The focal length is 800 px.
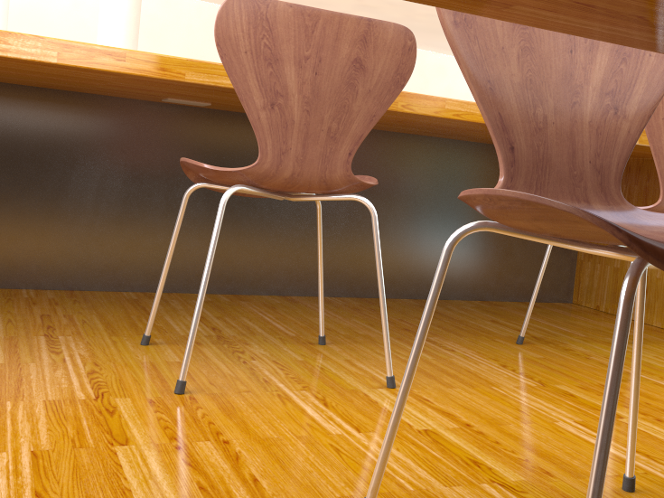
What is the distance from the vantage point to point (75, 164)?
2.27 m

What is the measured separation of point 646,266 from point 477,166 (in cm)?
213

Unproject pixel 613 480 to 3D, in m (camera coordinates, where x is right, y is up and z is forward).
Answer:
(0.41, -0.33, 1.16)

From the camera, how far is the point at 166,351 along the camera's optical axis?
1.70m

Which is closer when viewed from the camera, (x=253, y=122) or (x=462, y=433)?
(x=462, y=433)

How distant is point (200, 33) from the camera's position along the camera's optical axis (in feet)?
34.9

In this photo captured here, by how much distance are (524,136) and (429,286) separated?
1.83 metres

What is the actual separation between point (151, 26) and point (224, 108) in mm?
8668

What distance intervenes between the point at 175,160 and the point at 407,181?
2.54 feet

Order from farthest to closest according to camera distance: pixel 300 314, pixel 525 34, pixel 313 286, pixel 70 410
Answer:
pixel 313 286, pixel 300 314, pixel 70 410, pixel 525 34

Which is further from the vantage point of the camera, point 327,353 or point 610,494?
point 327,353

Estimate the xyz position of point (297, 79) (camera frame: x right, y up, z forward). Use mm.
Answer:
(-61, 301, 1420)

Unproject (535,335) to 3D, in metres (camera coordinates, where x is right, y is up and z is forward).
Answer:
(0.58, -0.25, 2.26)

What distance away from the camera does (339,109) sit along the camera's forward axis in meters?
1.47

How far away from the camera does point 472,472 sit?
1.14m

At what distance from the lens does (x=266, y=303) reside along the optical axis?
7.84 feet

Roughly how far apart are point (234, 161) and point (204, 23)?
8.76 m

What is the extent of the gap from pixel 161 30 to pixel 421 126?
8946 mm

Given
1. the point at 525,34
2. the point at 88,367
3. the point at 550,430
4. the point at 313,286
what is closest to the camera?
the point at 525,34

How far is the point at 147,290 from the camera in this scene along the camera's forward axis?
2390 millimetres

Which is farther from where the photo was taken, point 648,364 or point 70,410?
point 648,364

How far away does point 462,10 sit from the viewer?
69 centimetres

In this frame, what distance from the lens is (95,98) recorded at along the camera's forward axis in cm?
227
